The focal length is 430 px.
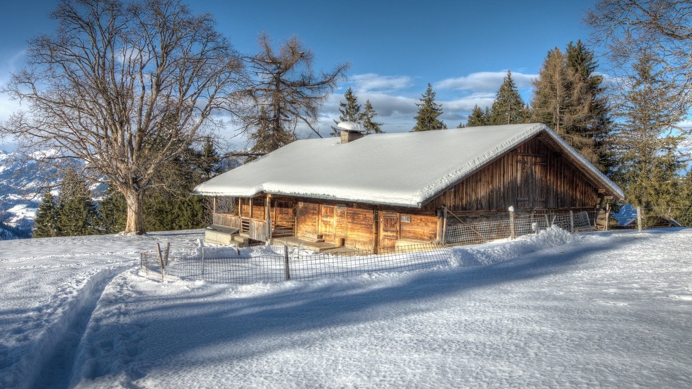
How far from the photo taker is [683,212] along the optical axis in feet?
122

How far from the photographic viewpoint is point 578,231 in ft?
65.6

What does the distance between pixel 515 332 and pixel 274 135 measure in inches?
1225

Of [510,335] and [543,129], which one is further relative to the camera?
[543,129]

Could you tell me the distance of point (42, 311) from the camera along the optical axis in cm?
864

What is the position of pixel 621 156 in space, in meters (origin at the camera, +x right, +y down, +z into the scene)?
(21.69, -3.00, 33.68)

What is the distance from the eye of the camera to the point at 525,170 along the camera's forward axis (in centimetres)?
1875

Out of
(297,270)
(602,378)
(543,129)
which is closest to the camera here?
(602,378)

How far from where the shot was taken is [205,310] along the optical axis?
8.39 meters

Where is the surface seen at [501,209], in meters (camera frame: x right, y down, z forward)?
(6.52, 0.63, 17.97)

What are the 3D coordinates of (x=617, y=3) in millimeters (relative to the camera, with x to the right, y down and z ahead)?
(6199, -4375, 9751)

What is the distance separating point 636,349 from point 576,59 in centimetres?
3646

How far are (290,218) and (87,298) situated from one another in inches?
535

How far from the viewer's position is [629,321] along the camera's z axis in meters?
5.78

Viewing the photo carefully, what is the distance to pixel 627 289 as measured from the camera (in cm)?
780

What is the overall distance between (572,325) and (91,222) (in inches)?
2360

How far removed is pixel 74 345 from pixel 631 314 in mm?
8747

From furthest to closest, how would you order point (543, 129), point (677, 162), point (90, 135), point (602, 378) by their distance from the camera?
1. point (677, 162)
2. point (90, 135)
3. point (543, 129)
4. point (602, 378)

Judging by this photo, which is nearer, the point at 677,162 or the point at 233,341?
the point at 233,341

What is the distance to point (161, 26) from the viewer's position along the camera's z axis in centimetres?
2493

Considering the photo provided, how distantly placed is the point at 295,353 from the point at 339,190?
11.4m

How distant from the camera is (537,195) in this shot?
1919cm

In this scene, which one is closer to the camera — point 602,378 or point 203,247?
point 602,378
